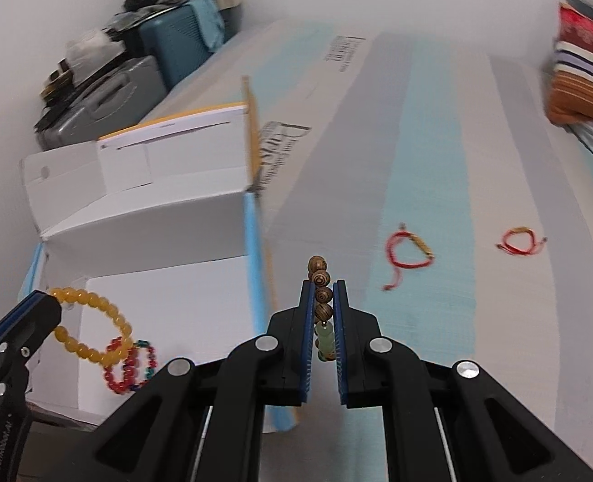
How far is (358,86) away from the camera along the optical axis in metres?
0.647

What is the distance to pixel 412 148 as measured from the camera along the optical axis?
48.9 cm

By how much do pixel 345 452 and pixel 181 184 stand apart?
0.483 meters

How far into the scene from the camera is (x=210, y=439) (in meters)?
0.044

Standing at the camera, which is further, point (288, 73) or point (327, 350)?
point (288, 73)

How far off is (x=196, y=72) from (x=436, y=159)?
826mm

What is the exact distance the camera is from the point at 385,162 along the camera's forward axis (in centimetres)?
47.2

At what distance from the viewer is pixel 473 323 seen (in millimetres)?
289

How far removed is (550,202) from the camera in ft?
1.237

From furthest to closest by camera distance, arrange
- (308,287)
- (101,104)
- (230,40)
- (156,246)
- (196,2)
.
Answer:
(230,40)
(196,2)
(101,104)
(156,246)
(308,287)

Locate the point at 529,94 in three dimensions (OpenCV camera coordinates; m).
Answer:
(0.757, -0.477, 0.588)

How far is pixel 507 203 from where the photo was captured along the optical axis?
0.389m

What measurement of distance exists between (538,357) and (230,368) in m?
0.392

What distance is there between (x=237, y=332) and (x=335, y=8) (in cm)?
117.1

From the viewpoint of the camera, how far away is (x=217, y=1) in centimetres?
78.8

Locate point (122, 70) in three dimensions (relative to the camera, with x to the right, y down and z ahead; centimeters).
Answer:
(-58.4, -52.4, 65.0)

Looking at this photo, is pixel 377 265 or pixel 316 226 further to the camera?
pixel 316 226
